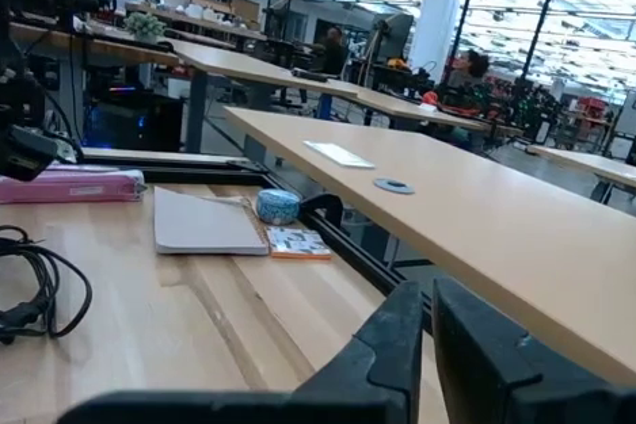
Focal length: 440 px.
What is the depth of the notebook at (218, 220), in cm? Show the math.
Physical size ~ 13.1 cm
Edge pixels: (154, 219), (258, 222)
Size in pixels = sqrt((258 - 154)**2 + (222 - 219)**2) = 104 px
Distance = focal length * physical size / size in pixels = 440 * 13.1 / 104 = 55.4 cm
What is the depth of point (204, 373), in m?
0.336
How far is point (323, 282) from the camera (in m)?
0.514
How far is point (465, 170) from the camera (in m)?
1.127
